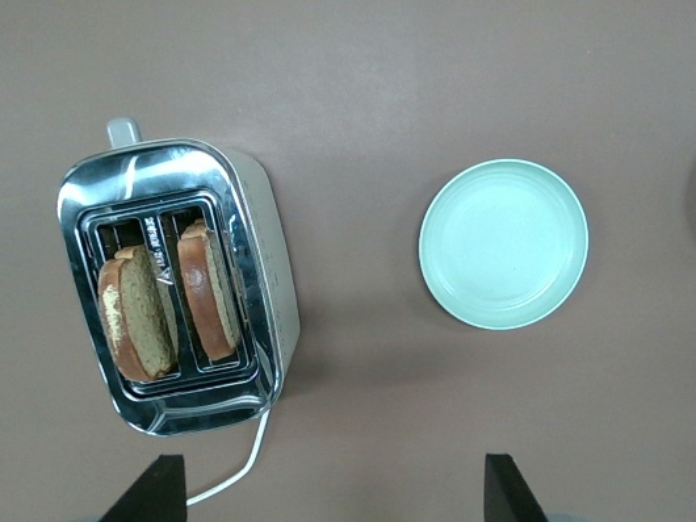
**Question:** Check whether the width of the plate at (x=503, y=230) is under 8 centimeters. Yes or no?
**Answer:** No.

**Question:** Does the slice at (x=133, y=316) or the plate at (x=503, y=230) sit farther from the camera?
**Answer:** The plate.

